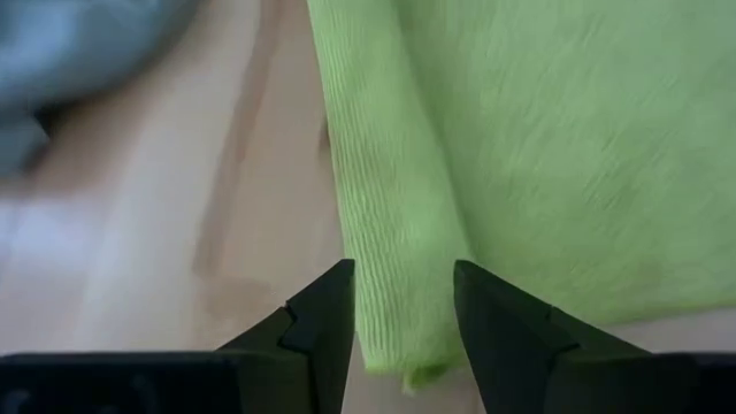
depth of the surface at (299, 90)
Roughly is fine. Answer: 170 mm.
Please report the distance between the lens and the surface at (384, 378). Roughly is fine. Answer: 134 mm.
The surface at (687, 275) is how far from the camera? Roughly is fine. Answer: 130 mm.
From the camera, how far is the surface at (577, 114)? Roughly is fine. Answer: 150 mm.
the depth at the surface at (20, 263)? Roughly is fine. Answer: 162 mm.
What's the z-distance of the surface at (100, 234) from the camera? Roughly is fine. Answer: 162 mm.
